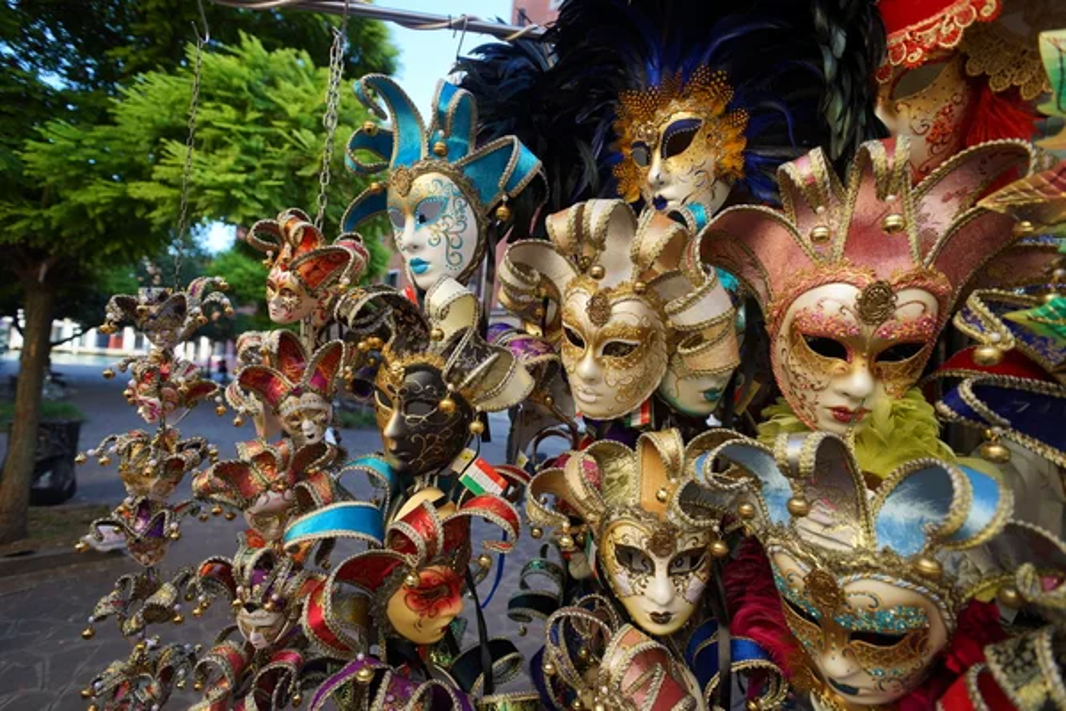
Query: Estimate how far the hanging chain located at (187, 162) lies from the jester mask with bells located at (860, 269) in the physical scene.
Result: 1000 millimeters
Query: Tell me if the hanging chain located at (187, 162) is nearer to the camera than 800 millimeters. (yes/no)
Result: no
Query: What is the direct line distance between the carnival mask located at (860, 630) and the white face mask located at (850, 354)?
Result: 245 millimeters
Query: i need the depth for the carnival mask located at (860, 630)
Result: 569 millimeters
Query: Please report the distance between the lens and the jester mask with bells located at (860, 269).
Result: 631 millimeters
